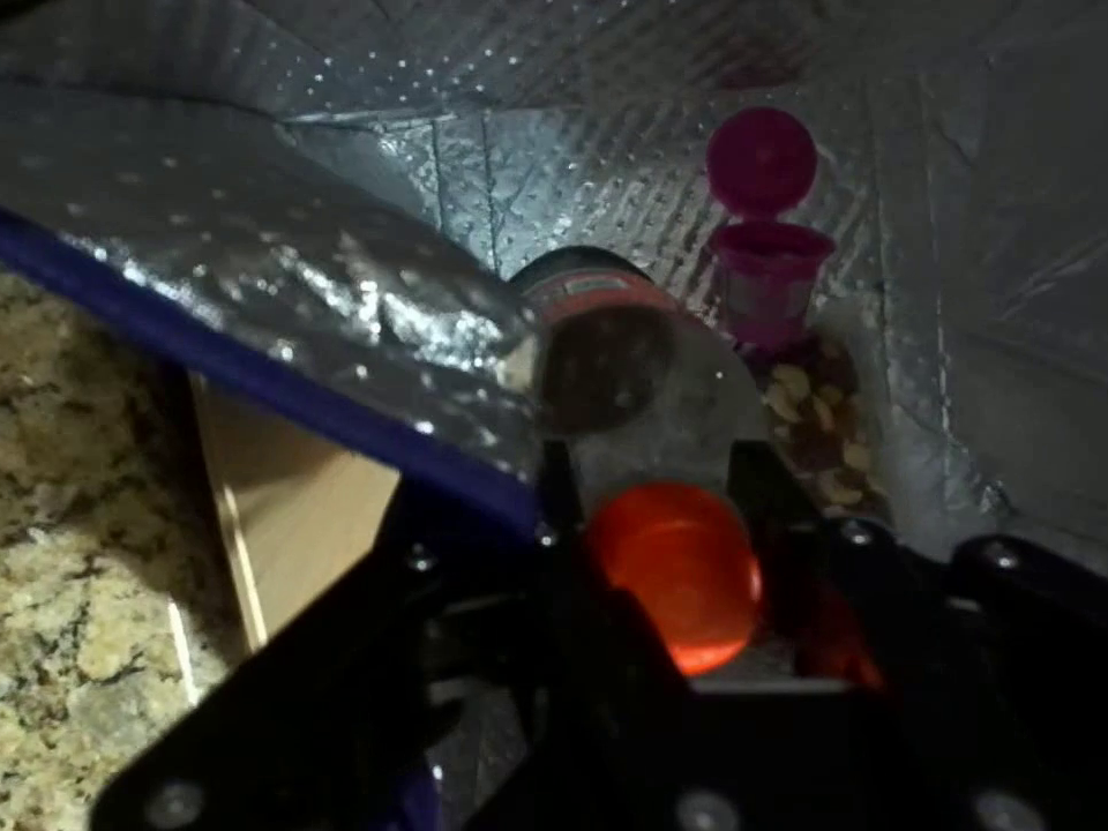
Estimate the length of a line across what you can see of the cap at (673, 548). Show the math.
Physical size: about 3.1 cm
Endpoints: (628, 491), (748, 641)
Size in pixels = sqrt((748 - 628)^2 + (641 - 491)^2) = 192 px
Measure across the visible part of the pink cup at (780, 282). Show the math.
Physical size: about 6.1 cm
Endpoints: (766, 221), (794, 344)
Size in pixels = sqrt((794 - 766)^2 + (344 - 221)^2) = 126 px
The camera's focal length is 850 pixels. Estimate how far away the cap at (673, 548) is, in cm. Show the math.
Depth = focal length * physical size / size in pixels = 850 * 3.1 / 192 = 13.7 cm
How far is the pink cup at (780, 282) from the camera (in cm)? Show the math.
Depth = focal length * physical size / size in pixels = 850 * 6.1 / 126 = 41.2 cm
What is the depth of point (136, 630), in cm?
24.3
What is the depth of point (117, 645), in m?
0.243
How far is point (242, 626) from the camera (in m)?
0.251
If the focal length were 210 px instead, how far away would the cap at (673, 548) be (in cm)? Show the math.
Depth = focal length * physical size / size in pixels = 210 * 3.1 / 192 = 3.4 cm
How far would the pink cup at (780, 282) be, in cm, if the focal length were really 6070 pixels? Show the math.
Depth = focal length * physical size / size in pixels = 6070 * 6.1 / 126 = 293.9 cm
